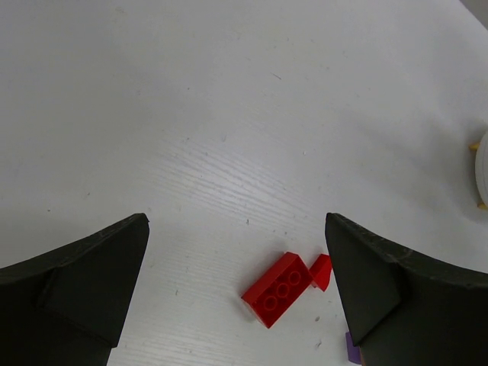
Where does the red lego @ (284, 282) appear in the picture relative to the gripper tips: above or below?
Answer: below
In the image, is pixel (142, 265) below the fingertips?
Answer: yes
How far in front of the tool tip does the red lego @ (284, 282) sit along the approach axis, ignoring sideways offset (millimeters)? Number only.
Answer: 22
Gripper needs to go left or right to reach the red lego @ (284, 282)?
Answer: right
